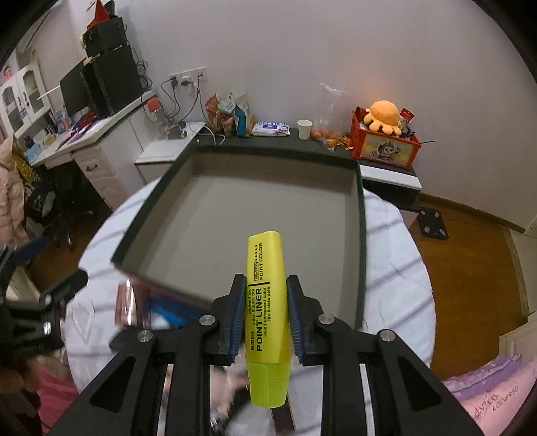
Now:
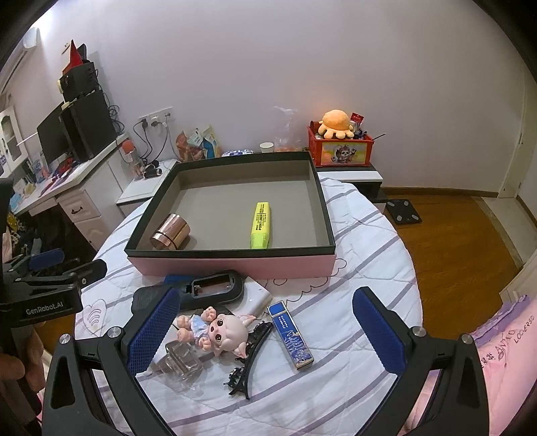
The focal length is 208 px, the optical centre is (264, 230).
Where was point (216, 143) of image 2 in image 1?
[250, 112]
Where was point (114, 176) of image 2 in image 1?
[135, 135]
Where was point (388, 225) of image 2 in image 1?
[426, 281]
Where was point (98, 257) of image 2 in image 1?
[93, 244]
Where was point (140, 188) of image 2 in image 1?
[161, 149]
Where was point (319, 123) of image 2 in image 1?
[366, 111]
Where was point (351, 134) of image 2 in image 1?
[399, 131]
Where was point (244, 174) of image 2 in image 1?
[271, 170]
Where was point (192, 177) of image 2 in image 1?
[209, 163]
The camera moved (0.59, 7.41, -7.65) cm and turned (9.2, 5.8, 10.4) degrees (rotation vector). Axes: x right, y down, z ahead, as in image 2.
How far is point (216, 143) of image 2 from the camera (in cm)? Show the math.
Same point in image 1: (250, 112)
Lens distortion: too large to triangulate
Estimated depth: about 114.5 cm
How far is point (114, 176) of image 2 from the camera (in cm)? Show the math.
Same point in image 1: (135, 135)
Lens distortion: too large to triangulate
Estimated depth: about 96.3 cm
